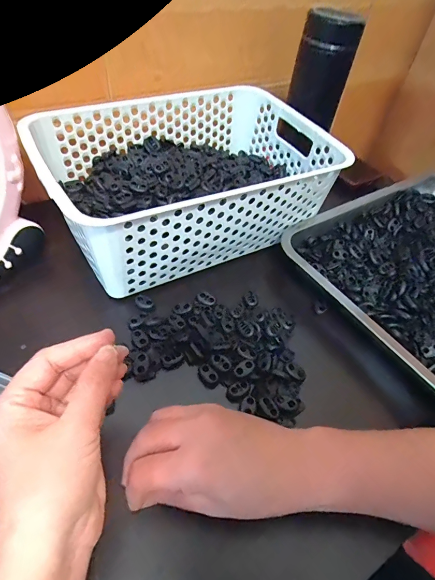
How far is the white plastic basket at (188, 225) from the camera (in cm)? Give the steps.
Edge pixels: (76, 242), (347, 146)
True size ≈ 34.0 cm
Size in the image = √((347 - 76)² + (242 - 146)²) = 288 px
Focal length ≈ 360 px
Depth = focal length · true size / size in the image = 360 · 34.0 / 288 = 42.5 cm
